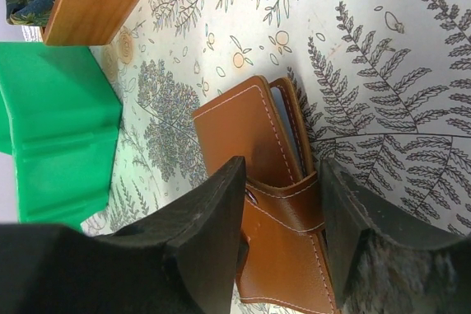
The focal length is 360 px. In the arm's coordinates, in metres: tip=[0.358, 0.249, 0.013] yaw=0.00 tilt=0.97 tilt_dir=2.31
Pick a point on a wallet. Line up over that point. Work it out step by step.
Wallet: at (249, 124)
Spot straight below the gripper: (283, 164)
Offset right in the picture ≈ -0.016 m
Offset up in the picture ≈ 0.015 m
Picture right, in the arm's axes = (cos(yaw), sin(yaw)) = (cos(0.00), sin(0.00)) = (1.000, 0.000)
Picture up, in the arm's axes = (-sin(yaw), cos(yaw)) = (0.000, 1.000)
Move = offset right · picture right + offset up · picture up = -0.016 · (1.000, 0.000) + 0.015 · (0.000, 1.000) = (-0.016, 0.015) m
Goal = tip + move = (0.358, 0.249) + (-0.016, 0.015) = (0.342, 0.264) m
Distance to move = √((-0.016)² + 0.015²) = 0.022 m
Lined up already (within 0.02 m)? 0.022 ≥ 0.02, so no
